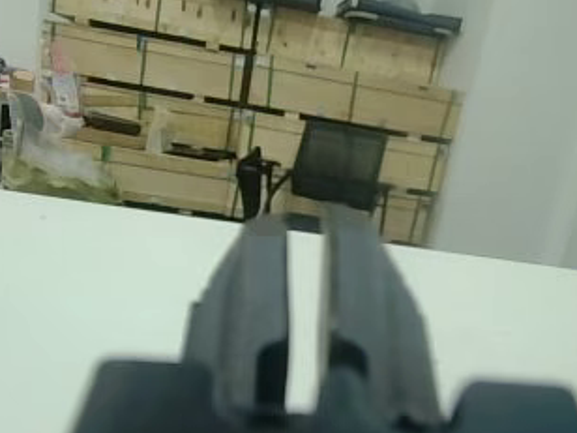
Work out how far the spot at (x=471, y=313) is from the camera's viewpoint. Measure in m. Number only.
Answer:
0.48
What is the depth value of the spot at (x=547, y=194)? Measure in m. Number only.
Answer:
2.65
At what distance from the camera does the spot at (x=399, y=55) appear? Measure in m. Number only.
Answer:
2.90
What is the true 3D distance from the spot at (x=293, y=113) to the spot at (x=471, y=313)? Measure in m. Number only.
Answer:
2.56
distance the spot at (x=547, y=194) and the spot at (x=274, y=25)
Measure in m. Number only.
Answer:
1.60
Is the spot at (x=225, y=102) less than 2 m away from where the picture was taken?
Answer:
nope
